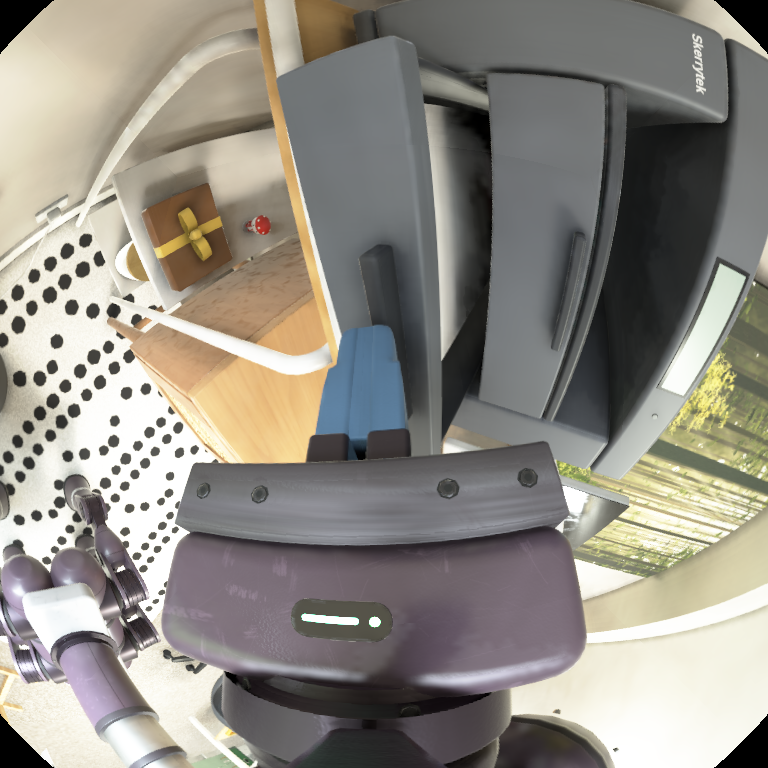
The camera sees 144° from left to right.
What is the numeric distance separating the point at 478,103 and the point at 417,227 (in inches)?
9.02

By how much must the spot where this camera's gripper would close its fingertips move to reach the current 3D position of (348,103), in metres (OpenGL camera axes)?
(-0.007, 0.082, 0.062)

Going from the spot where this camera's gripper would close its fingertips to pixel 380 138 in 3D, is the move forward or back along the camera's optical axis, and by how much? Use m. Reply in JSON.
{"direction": "back", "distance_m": 0.055}

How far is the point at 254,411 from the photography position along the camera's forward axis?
40.9cm

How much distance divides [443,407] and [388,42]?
9.90 inches

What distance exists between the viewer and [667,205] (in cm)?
13.5

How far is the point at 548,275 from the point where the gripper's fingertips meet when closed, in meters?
0.122

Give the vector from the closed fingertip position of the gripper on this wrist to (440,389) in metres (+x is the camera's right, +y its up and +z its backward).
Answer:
(0.036, -0.013, -0.039)

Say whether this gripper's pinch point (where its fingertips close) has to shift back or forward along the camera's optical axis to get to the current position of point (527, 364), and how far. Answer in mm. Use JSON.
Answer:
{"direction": "forward", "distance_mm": 83}

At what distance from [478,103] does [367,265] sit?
0.801 feet

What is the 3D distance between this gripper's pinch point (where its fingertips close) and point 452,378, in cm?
17.0

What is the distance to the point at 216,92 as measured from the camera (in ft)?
0.780

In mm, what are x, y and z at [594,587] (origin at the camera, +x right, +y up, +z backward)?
(1400, -1353, -1366)

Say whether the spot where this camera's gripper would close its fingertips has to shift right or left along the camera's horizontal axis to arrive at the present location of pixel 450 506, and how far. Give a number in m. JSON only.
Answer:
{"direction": "right", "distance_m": 0.018}

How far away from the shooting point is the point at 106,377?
0.720 m

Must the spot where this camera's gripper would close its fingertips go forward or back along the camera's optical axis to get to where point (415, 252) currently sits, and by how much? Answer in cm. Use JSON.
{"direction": "back", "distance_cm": 2.8}

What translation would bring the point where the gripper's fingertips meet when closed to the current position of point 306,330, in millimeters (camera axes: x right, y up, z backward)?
(-116, 73, -327)

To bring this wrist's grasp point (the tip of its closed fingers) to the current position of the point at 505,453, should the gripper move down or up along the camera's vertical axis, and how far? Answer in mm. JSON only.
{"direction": "down", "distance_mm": 25}

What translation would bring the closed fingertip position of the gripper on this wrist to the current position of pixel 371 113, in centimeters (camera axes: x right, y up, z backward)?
(0.1, 7.6, 6.1)

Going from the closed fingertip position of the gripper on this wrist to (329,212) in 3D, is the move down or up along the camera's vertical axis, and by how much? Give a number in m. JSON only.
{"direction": "up", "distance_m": 0.059}
